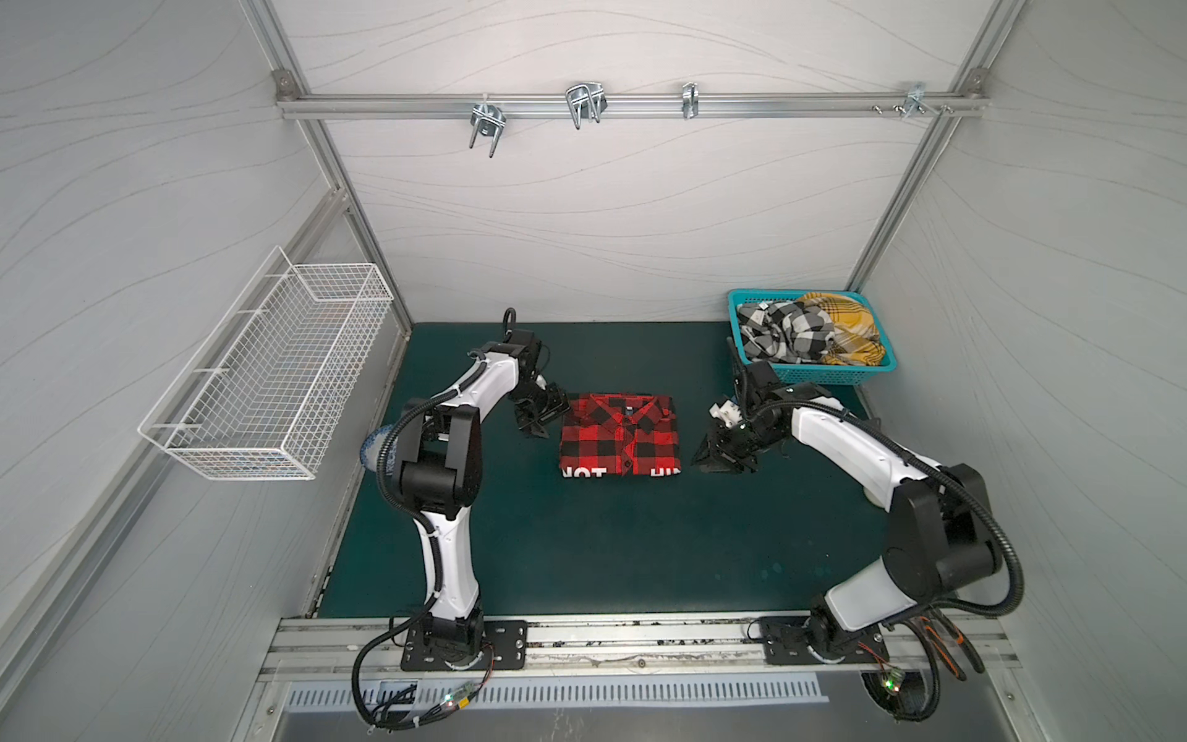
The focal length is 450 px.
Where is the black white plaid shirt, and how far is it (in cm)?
(810, 329), 106.5 cm
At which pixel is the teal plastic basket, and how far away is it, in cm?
(811, 336), 105.3 cm
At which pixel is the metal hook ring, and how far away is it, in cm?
(690, 110), 80.5 cm
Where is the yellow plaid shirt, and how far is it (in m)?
(856, 339), 1.070 m
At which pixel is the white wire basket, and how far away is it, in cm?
(272, 391), 70.2 cm
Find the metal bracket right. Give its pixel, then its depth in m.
(915, 101), 0.790 m
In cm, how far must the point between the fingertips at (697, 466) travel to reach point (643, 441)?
14.3
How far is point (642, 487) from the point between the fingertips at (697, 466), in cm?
14.7
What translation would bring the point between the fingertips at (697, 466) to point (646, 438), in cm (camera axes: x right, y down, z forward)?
-8.3, -3.2, 12.3
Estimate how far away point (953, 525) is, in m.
0.486
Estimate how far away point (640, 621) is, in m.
0.784
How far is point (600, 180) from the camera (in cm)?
96.2
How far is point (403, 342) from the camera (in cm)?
125.8
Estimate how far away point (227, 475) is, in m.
0.604
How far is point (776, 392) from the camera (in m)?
0.664
